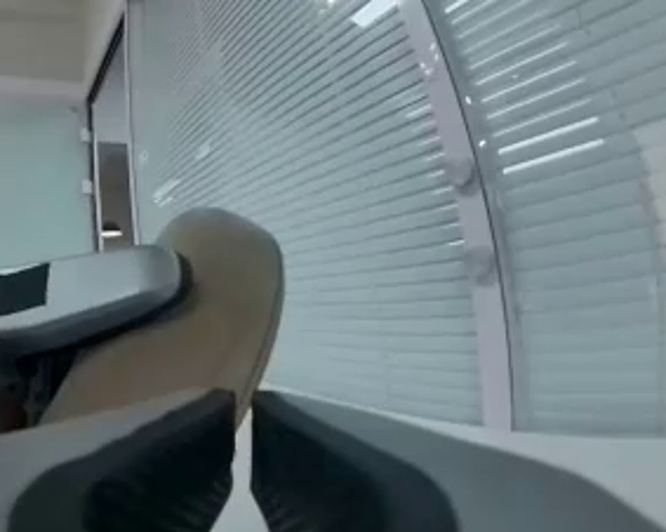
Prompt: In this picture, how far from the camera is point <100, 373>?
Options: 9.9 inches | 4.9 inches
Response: 4.9 inches

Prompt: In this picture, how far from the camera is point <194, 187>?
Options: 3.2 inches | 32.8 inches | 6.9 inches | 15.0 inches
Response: 32.8 inches

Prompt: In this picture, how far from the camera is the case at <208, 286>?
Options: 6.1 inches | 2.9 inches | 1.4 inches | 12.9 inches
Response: 6.1 inches

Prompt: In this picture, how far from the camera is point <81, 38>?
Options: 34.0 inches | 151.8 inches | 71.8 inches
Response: 71.8 inches

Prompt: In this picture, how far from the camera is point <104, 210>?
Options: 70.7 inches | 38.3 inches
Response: 70.7 inches

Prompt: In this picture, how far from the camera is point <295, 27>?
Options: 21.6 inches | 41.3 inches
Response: 21.6 inches

